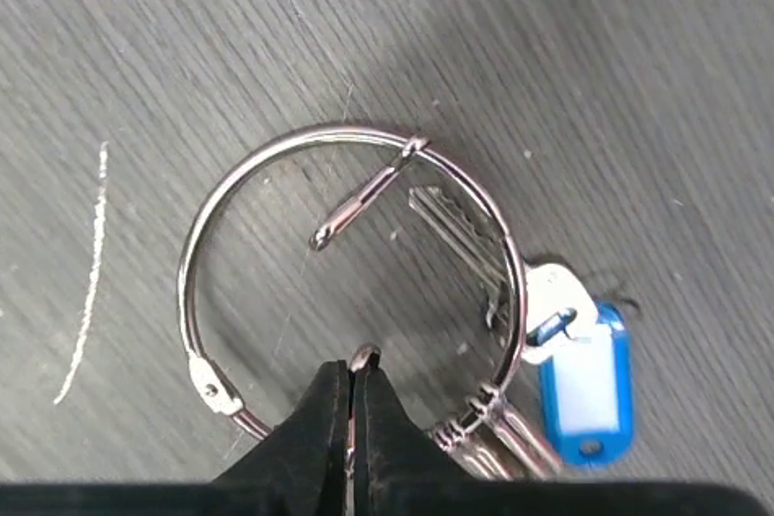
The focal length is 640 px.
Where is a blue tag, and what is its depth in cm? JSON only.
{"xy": [585, 383], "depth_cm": 16.0}
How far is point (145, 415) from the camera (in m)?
0.183
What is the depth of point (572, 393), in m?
0.161
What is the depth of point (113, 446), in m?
0.189
